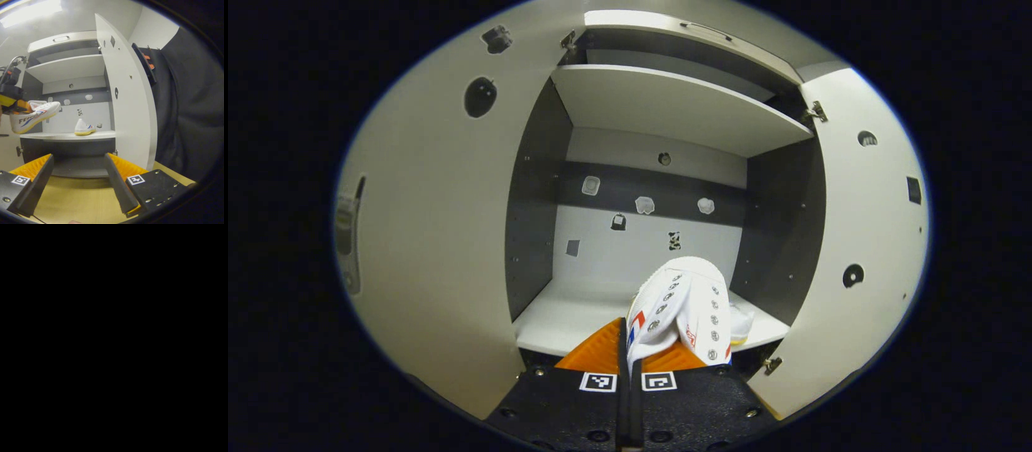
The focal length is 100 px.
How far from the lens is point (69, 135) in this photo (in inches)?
14.67

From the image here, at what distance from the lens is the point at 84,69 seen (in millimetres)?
580

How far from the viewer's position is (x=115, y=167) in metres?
0.105

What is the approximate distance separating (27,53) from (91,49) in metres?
0.445

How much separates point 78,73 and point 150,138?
2.138 ft

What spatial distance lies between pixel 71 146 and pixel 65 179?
0.249m

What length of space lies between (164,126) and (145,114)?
89.7 centimetres

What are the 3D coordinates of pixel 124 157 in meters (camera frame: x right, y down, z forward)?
(0.045, 0.139, 0.253)

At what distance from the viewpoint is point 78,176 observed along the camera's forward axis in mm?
313

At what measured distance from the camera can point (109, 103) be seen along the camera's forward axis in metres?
0.634

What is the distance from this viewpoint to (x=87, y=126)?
1.320 ft

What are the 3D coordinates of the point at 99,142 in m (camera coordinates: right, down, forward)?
(-0.068, 0.222, 0.604)

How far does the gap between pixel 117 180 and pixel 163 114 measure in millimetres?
971

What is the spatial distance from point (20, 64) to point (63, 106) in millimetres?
443

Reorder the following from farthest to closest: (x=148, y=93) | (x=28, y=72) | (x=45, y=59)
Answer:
1. (x=45, y=59)
2. (x=28, y=72)
3. (x=148, y=93)

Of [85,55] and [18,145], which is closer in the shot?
[18,145]

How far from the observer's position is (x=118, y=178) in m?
0.083

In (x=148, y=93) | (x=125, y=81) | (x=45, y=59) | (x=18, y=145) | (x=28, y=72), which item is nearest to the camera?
(x=148, y=93)

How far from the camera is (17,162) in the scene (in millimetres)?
246

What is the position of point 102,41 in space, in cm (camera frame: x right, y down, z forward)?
(-0.9, -37.8, 36.5)

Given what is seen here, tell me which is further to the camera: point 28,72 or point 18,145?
point 28,72

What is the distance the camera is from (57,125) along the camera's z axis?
0.611 meters

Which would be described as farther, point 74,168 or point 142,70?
point 74,168
